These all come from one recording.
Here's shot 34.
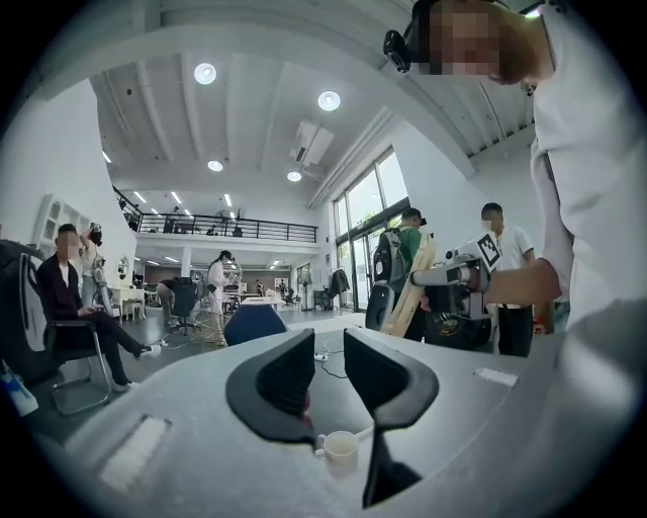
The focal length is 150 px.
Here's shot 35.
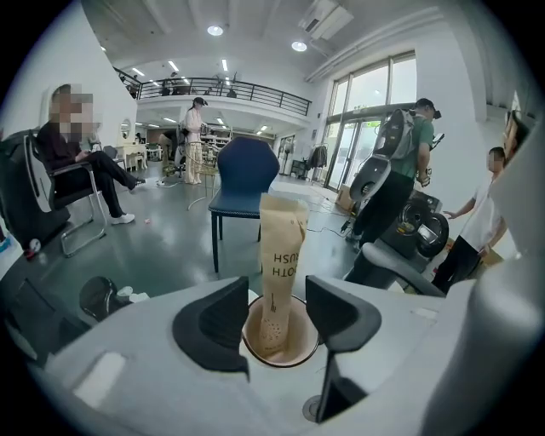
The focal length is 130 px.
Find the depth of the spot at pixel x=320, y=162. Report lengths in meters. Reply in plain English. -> It's 4.18 metres away.
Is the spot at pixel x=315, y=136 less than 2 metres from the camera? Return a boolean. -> false
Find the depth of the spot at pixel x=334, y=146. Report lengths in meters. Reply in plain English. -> Its depth is about 4.02 metres.
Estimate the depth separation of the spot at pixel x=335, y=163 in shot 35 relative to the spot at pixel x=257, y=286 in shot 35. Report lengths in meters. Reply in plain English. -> Estimated 3.35 metres.
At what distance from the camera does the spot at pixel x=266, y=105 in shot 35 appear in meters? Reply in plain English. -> The spot at pixel x=266, y=105 in shot 35 sits about 4.25 metres away.
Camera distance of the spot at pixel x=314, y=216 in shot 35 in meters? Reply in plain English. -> It's roughly 1.90 metres from the lens.
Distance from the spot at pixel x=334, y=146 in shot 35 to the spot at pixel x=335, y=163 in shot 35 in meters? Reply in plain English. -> They're about 0.64 metres apart.
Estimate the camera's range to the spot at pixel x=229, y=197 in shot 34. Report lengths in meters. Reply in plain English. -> Depth: 6.10 metres.
